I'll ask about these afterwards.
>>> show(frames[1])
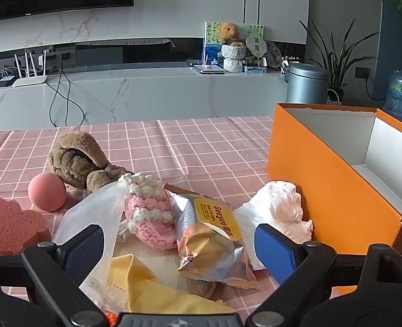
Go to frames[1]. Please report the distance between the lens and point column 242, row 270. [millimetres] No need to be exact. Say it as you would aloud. two hundred eighty-nine millimetres
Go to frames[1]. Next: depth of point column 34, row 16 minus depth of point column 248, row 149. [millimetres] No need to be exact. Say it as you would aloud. eight hundred eighty-eight millimetres
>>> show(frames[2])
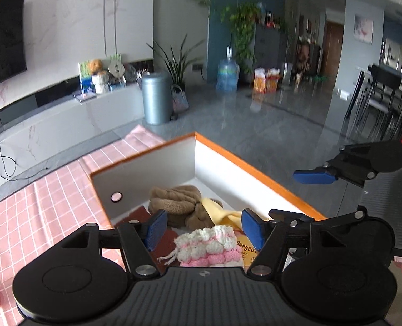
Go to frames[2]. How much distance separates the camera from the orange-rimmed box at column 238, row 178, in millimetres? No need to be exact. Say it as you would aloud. three hundred twenty-six millimetres
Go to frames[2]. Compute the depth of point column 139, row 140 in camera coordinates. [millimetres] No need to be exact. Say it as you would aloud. five hundred sixty-two millimetres
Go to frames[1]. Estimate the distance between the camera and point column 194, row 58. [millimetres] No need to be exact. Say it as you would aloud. one thousand eight hundred seventy-one millimetres
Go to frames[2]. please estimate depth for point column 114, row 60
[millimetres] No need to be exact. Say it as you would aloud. one thousand four hundred twenty-five millimetres
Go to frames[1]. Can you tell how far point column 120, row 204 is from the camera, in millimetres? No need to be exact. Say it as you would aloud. three hundred seven millimetres
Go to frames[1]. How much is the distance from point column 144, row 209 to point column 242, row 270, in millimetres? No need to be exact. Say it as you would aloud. one hundred eighteen millimetres
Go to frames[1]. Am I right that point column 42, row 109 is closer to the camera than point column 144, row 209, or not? no
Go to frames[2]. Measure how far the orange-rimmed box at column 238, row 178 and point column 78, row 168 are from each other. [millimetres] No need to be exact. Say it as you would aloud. four hundred six millimetres
